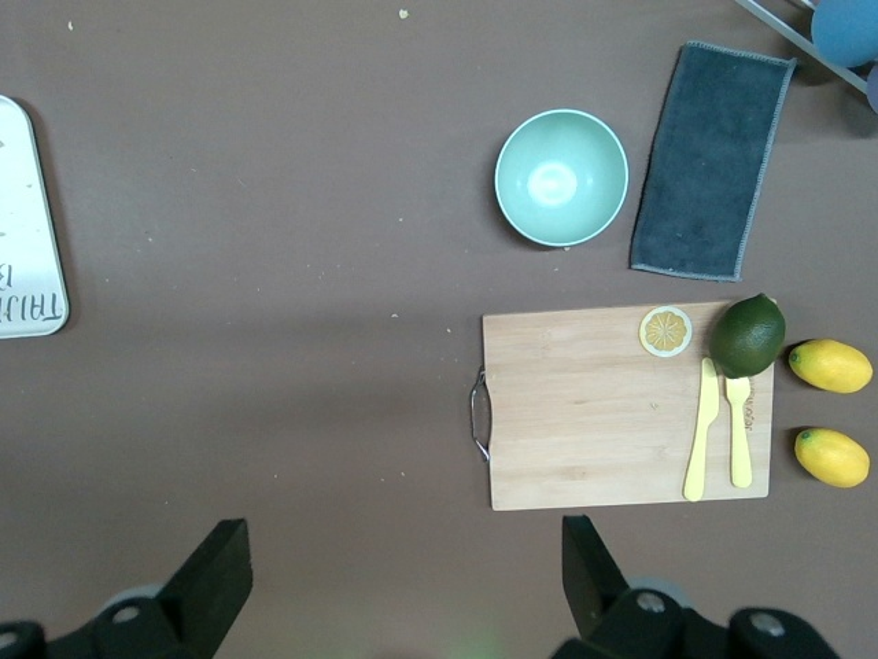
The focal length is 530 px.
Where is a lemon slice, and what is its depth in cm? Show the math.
Position in the image: (666, 328)
Edges: (639, 331), (692, 331)
Size in pixels = 692 - 639 = 53 px
True size ~ 5.9 cm
Depth = focal length * true size / size in pixels = 530 * 5.9 / 53 = 59.0 cm
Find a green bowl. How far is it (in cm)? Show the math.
Position in the image: (563, 164)
Edges: (561, 109), (561, 246)
Size in pixels = 246 - 109 = 137 px
True size ~ 13.8 cm
Depth = focal length * true size / size in pixels = 530 * 13.8 / 137 = 53.4 cm
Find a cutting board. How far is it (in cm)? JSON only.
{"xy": [593, 415], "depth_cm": 61.6}
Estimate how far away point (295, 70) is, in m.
0.570
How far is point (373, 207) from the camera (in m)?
0.592
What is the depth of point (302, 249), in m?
0.601
